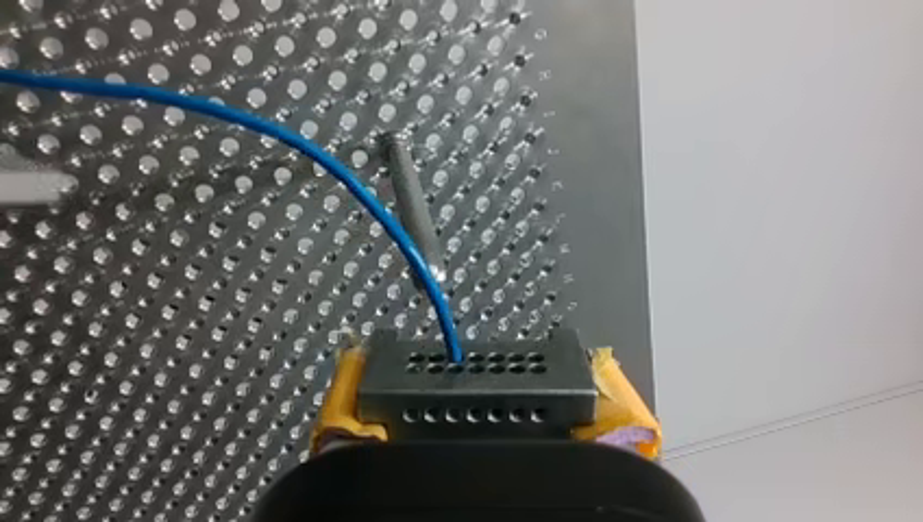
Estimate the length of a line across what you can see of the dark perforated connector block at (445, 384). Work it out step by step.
True span: about 4.0 cm
Edge pixels: (362, 384), (593, 384)
Apparent span = 593 - 362 = 231 px
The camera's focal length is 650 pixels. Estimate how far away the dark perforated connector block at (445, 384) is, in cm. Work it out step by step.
Distance = focal length * true span / apparent span = 650 * 4.0 / 231 = 11.3 cm
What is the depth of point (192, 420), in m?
0.39
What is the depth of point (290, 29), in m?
0.31
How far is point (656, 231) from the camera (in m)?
1.15
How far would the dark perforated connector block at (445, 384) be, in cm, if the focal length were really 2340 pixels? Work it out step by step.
Distance = focal length * true span / apparent span = 2340 * 4.0 / 231 = 40.5 cm
